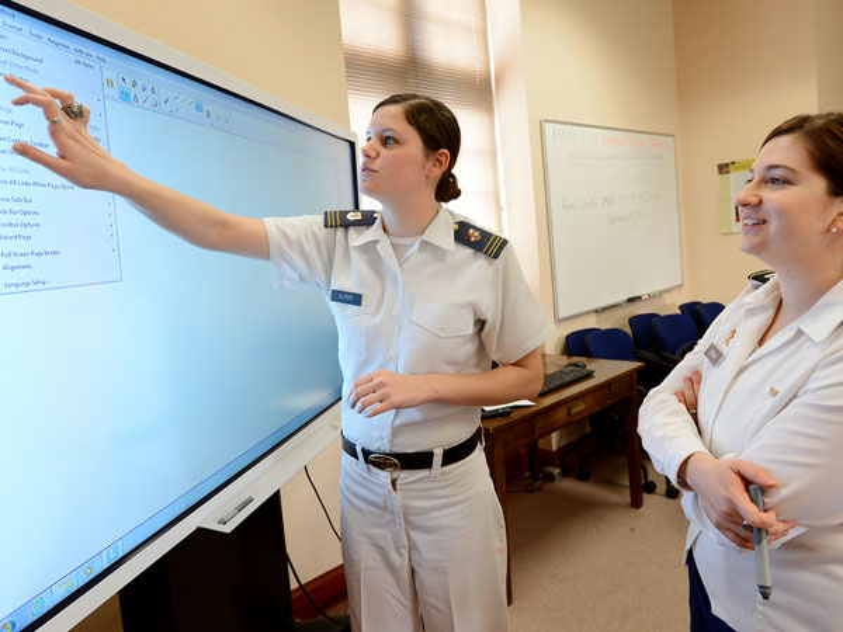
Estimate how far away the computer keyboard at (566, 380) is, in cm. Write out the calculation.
Opposite edges: (539, 393), (593, 371)
Actual size ~ 29.4 cm
Size in pixels = sqrt((593 - 539)**2 + (393 - 371)**2) = 58 px
Focal length ~ 570 px
Depth = focal length * actual size / size in pixels = 570 * 29.4 / 58 = 288.9 cm
